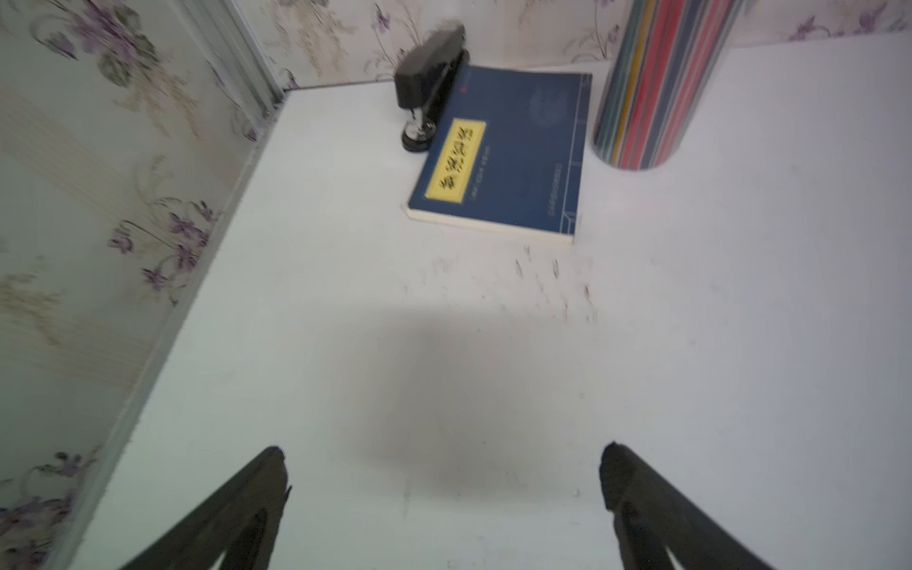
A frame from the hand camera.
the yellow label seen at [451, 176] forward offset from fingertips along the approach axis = 8.2 in
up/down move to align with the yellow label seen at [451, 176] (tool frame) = 1.6 in up
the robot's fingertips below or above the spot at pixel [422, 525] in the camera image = above
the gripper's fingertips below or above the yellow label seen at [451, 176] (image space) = below
